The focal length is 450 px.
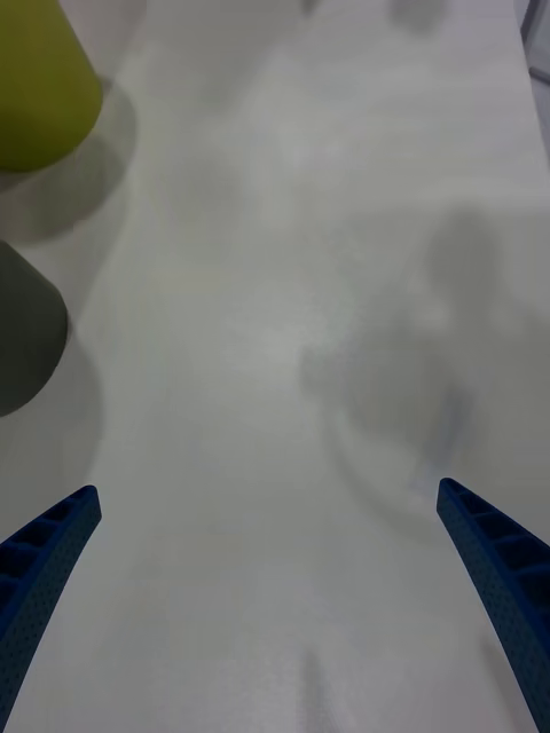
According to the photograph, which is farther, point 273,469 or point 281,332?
point 281,332

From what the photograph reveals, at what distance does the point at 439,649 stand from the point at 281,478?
0.151 meters

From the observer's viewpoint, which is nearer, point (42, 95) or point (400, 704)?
point (400, 704)

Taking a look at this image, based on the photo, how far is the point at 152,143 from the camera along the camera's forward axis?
18.10 inches

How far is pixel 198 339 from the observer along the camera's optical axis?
0.387 meters

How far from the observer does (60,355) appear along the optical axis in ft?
1.342

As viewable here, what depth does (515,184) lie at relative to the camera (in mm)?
367

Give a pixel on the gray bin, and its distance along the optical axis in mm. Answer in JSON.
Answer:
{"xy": [25, 331], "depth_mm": 363}

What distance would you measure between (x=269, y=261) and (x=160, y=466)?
196 millimetres

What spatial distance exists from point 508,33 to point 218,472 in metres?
0.468

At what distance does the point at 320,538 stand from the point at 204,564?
0.089 meters

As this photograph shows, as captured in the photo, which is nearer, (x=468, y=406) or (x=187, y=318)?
(x=468, y=406)

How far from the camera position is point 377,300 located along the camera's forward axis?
0.364 meters

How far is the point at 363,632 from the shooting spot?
11.81 inches

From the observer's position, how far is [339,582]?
0.312 meters

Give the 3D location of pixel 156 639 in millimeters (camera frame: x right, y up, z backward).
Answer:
(-85, -198, -326)

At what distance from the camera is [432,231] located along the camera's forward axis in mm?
370

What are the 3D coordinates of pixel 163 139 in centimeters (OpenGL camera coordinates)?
(-11.3, 23.6, -45.9)
